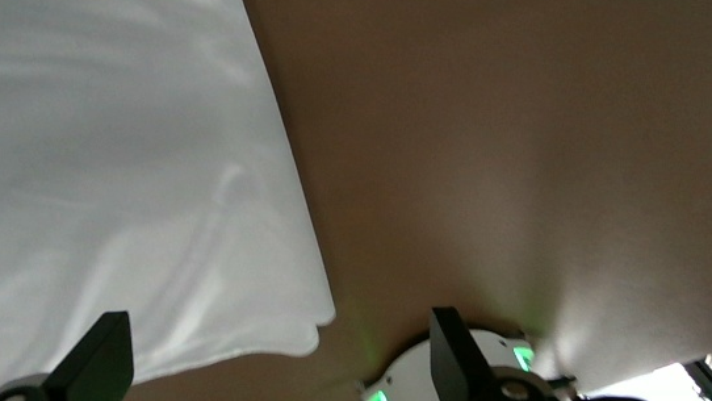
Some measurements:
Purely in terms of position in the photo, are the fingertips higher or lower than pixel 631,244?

lower

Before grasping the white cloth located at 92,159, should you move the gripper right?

no

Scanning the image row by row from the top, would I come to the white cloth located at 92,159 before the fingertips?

yes

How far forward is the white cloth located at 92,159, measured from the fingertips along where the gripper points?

0.174 m

